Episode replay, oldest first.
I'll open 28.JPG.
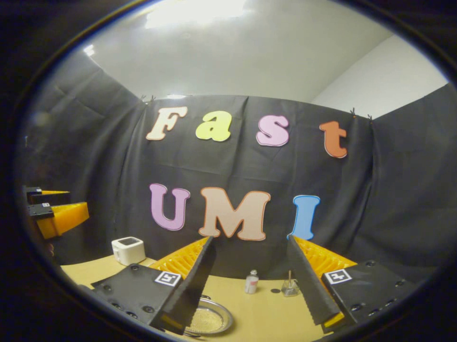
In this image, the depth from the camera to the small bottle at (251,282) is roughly 21 inches.
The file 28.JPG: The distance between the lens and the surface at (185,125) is 37 inches.
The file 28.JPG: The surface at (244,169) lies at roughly 32 inches from the camera.
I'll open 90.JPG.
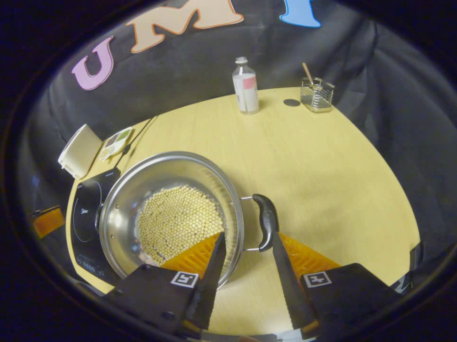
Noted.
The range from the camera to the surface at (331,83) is 17 inches.
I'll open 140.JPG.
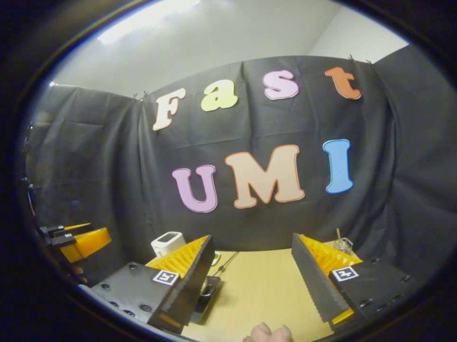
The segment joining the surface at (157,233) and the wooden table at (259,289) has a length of 33 inches.
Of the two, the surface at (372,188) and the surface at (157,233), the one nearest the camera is the surface at (372,188).
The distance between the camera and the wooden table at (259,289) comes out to 17 inches.
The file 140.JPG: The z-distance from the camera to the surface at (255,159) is 29 inches.
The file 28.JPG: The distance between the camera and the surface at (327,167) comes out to 29 inches.
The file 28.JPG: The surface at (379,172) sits 23 inches from the camera.
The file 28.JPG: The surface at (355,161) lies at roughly 28 inches from the camera.
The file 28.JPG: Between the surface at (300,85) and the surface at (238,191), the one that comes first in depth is the surface at (238,191).
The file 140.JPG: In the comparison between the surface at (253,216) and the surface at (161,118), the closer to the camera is the surface at (253,216).
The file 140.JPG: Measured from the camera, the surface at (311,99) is 25 inches away.
